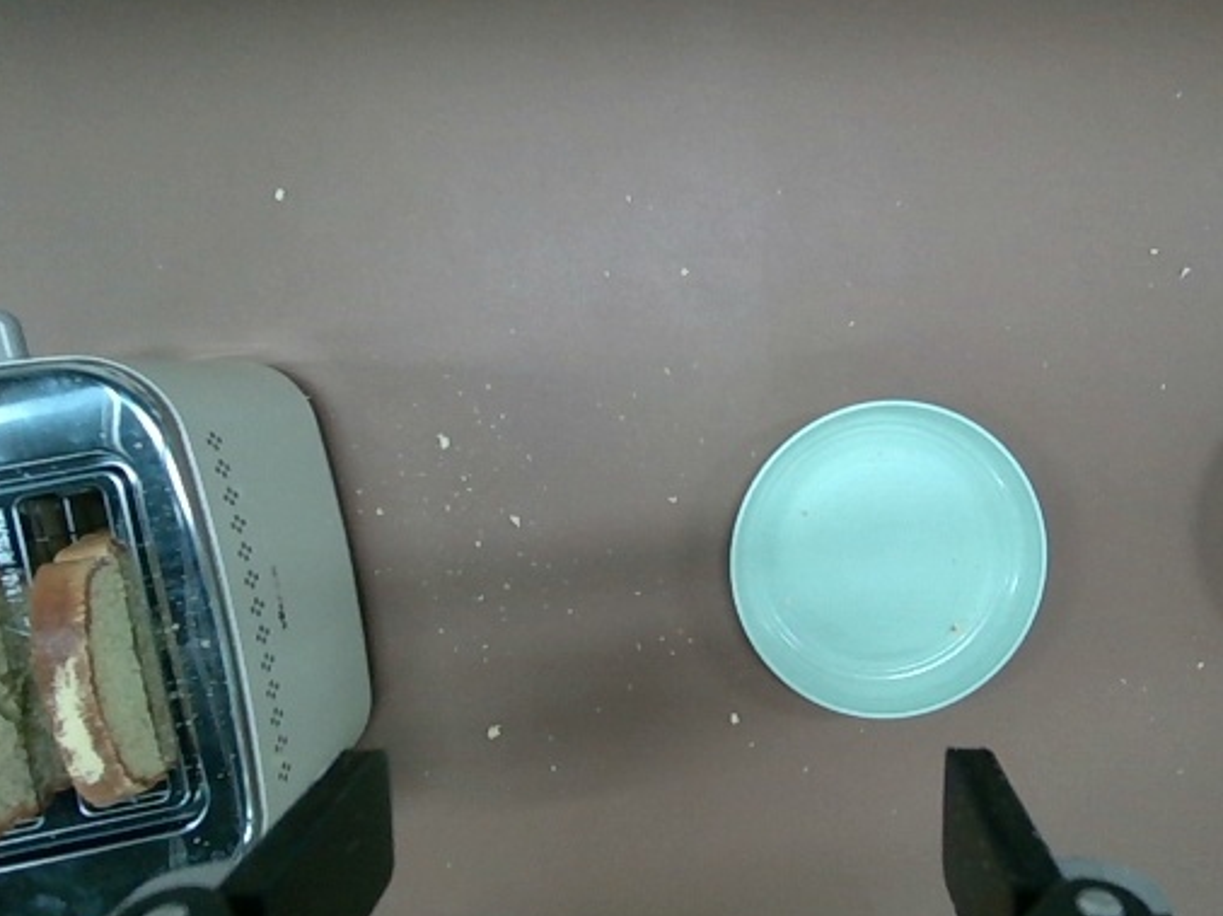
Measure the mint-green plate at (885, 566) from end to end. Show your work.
Real size ≈ 19.8 cm
Edge pixels: (888, 402), (888, 716)
Size in pixels = 716 - 402 = 314 px
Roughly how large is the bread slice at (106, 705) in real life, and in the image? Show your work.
Real size ≈ 10.2 cm
Edge pixels: (70, 547), (127, 797)
Size in pixels = sqrt((127 - 70)^2 + (797 - 547)^2) = 256 px
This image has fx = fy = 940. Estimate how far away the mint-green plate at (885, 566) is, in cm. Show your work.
Depth = focal length * real size / size in pixels = 940 * 19.8 / 314 = 59.3 cm
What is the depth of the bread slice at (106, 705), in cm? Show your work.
Depth = focal length * real size / size in pixels = 940 * 10.2 / 256 = 37.5 cm
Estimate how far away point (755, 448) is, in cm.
59.1
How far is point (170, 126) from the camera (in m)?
0.555
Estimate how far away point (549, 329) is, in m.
0.578
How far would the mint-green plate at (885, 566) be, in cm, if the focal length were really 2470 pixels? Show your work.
Depth = focal length * real size / size in pixels = 2470 * 19.8 / 314 = 155.8 cm
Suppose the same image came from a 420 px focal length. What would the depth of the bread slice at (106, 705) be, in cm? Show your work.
Depth = focal length * real size / size in pixels = 420 * 10.2 / 256 = 16.7 cm
